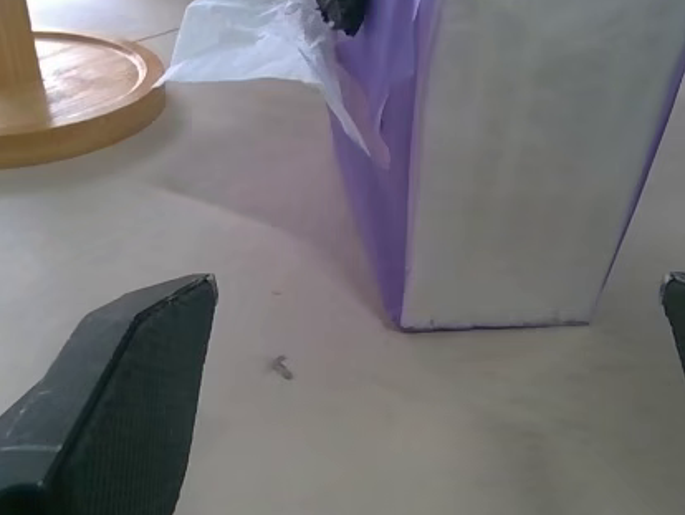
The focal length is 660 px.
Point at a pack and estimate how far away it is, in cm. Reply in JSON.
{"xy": [508, 138], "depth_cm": 14.6}
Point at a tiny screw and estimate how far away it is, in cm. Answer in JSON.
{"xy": [282, 368], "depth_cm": 15.1}
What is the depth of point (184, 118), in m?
0.272
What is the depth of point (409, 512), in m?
0.122
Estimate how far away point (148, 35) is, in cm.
36.0
